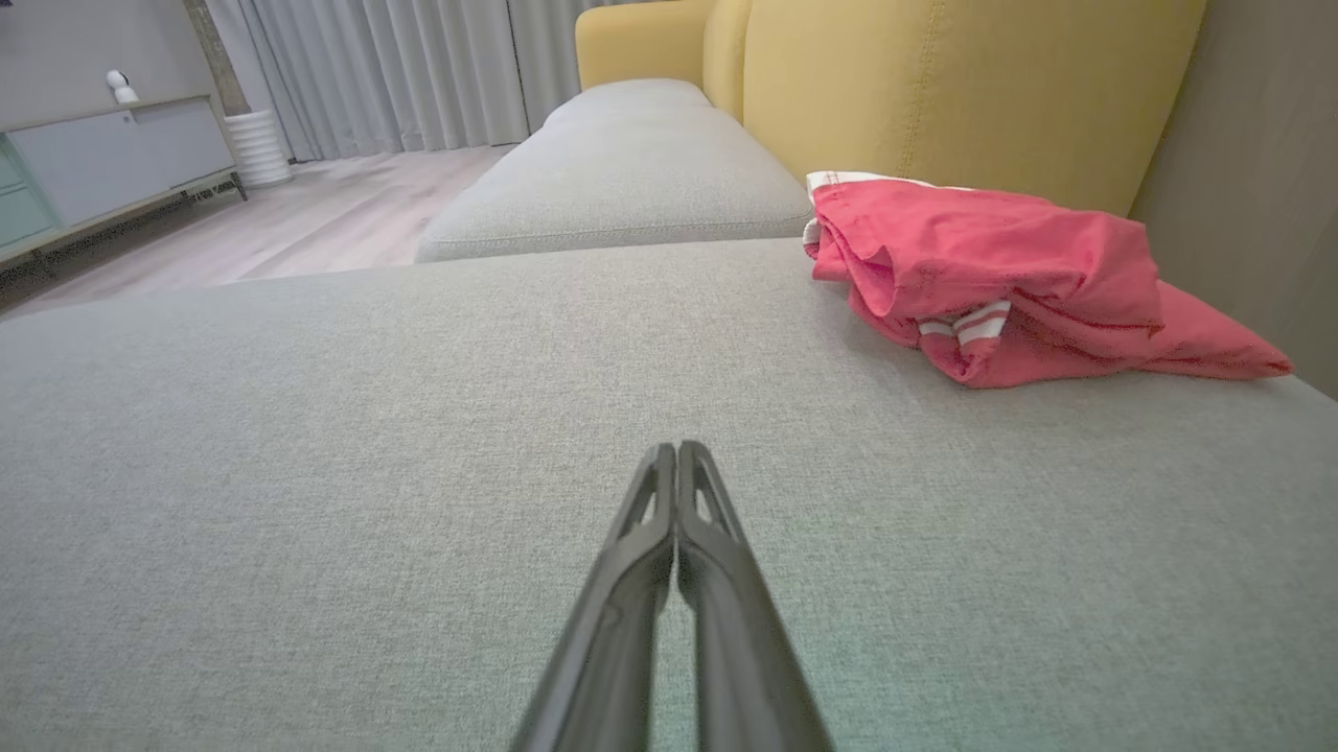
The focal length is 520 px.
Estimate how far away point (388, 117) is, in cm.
341.8
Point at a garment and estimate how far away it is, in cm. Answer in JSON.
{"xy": [1014, 277], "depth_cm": 21.3}
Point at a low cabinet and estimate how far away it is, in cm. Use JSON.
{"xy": [106, 167], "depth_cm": 188.4}
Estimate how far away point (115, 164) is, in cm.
192.1
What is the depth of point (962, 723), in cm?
14.5
